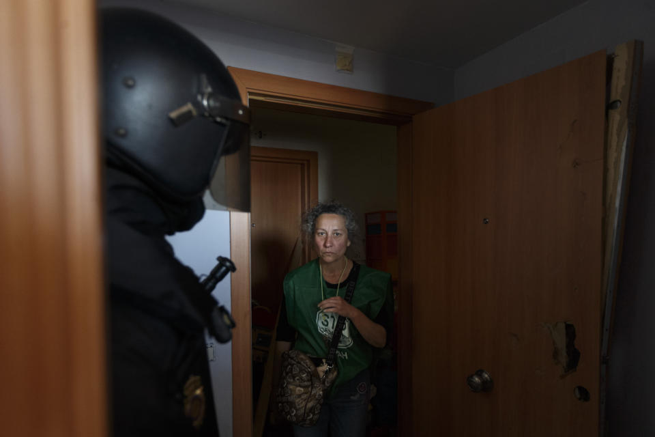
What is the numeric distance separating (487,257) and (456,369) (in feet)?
1.74

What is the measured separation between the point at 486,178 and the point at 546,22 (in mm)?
727

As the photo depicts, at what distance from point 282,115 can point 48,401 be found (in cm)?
276

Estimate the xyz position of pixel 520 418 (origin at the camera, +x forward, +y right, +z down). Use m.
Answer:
(1.27, 0.70, 0.72)

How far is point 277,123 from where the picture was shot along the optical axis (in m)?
2.84

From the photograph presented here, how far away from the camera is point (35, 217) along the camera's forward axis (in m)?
0.26

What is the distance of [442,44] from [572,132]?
2.67 ft

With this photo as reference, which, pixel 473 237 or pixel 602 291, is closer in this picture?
pixel 602 291

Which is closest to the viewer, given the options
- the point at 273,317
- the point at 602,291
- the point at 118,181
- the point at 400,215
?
the point at 118,181

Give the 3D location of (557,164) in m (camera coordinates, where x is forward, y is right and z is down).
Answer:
(1.18, 0.78, -0.18)

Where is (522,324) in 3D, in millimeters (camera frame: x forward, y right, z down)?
(1278, 713, 387)

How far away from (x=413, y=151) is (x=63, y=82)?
5.77 feet

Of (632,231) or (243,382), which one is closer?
(632,231)

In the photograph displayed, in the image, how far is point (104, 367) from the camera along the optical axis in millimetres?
277

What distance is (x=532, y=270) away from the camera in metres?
1.25

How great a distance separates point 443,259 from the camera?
1.63 meters

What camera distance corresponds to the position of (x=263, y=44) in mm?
1507

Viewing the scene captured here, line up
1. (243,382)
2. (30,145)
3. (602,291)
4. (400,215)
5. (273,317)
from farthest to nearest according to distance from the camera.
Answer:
(273,317)
(400,215)
(243,382)
(602,291)
(30,145)

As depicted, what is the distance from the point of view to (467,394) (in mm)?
1487

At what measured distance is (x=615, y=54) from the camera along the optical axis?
1052 mm

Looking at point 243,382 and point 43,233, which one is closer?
point 43,233

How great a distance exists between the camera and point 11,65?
9.9 inches

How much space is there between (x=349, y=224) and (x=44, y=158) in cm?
149
